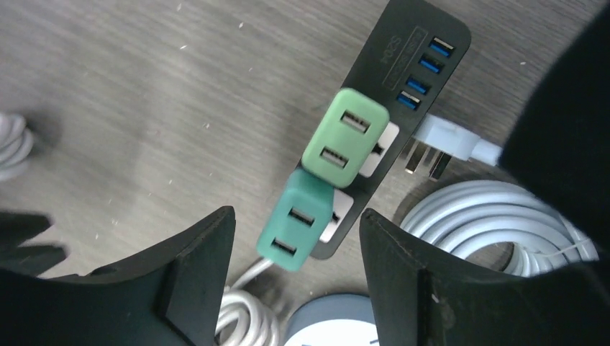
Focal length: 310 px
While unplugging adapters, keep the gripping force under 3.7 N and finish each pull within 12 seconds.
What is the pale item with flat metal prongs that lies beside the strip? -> A white power plug
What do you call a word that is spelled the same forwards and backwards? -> A word that reads the same in both directions is called a palindrome.
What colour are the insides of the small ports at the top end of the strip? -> Blue
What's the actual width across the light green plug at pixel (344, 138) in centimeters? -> 2.5 centimetres
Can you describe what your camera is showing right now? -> A dark power strip with two green adapters plugged into it lies on a grey wood-look surface, with white coiled cables around it and black gripper fingers at the bottom.
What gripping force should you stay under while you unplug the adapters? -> You should keep the gripping force under 3.7 N.
